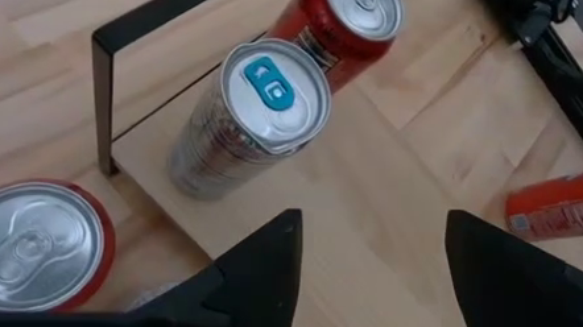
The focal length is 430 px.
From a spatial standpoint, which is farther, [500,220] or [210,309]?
[500,220]

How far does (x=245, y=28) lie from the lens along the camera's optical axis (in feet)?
1.33

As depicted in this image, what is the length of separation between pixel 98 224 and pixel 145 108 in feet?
0.54

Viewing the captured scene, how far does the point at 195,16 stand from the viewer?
388 mm

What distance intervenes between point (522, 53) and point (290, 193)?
1.515 ft

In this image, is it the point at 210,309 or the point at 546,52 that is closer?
the point at 210,309

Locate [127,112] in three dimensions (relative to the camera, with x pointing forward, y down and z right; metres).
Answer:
(0.343, -0.039, -0.125)

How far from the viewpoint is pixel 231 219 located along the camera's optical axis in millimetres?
308

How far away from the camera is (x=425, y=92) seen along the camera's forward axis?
48.2cm

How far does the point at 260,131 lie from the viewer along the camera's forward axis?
0.19m

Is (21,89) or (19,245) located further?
(21,89)

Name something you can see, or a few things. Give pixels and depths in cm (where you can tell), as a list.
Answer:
- black wire rail [107,94]
- blue-topped can [259,103]: 18.9 cm
- red can [344,7]: 23.7 cm

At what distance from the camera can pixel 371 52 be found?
9.81 inches

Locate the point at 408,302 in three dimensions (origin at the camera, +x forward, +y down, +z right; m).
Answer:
(0.350, 0.116, 0.098)

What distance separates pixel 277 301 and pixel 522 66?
62.4 centimetres

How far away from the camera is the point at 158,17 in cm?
17.7

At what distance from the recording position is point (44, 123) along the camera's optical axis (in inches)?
12.53

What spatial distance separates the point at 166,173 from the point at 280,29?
12.2cm
